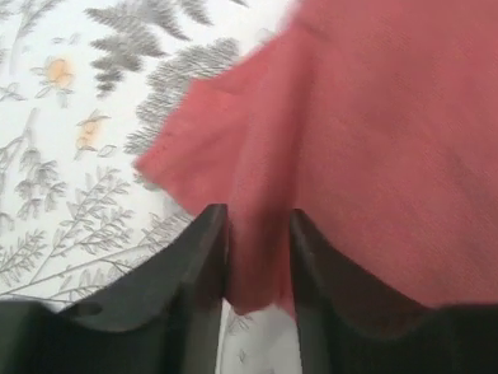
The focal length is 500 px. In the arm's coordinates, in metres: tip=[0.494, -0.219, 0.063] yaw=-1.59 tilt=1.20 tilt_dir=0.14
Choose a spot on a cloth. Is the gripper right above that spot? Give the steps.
Cloth: at (460, 102)
Spot straight below the gripper: (268, 223)
Offset right in the picture ≈ 0.061 m
Offset up in the picture ≈ 0.037 m
Picture right, in the arm's axes = (cos(yaw), sin(yaw)) = (cos(-1.59), sin(-1.59)) = (-0.019, -1.000)
Picture up, in the arm's axes = (-sin(yaw), cos(yaw)) = (1.000, -0.019)
Move = offset right * picture right + offset up * picture up = 0.061 * (-0.019, -1.000) + 0.037 * (1.000, -0.019) = (0.036, -0.062) m
New position = tip + move = (0.494, -0.219) + (0.036, -0.062) = (0.530, -0.281) m
Distance to move = sqrt(0.036^2 + (-0.062)^2) = 0.072 m
Lined up (within 0.02 m)? 0.072 >= 0.02, so no
